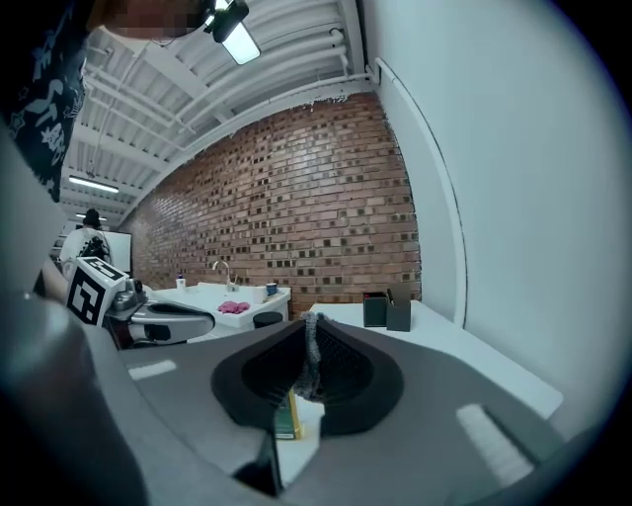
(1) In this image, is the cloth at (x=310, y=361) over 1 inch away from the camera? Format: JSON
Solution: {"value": true}
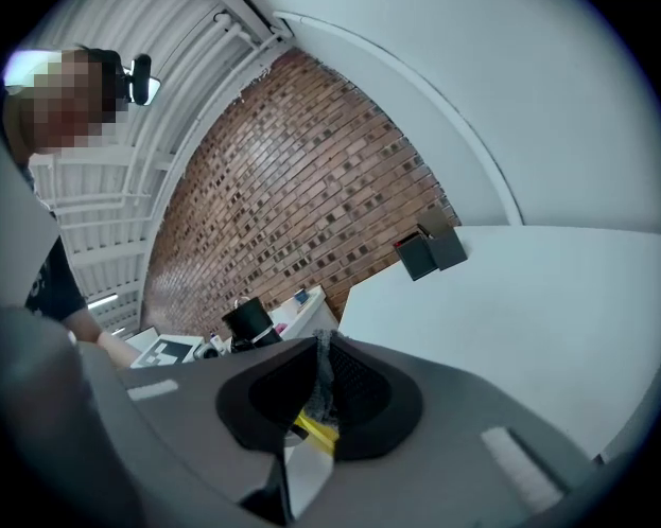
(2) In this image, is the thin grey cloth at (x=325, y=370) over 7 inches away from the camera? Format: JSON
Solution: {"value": false}
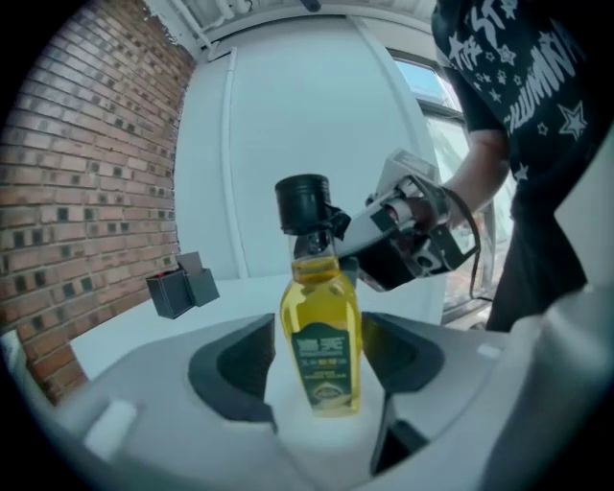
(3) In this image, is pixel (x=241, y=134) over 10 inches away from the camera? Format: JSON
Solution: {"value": true}
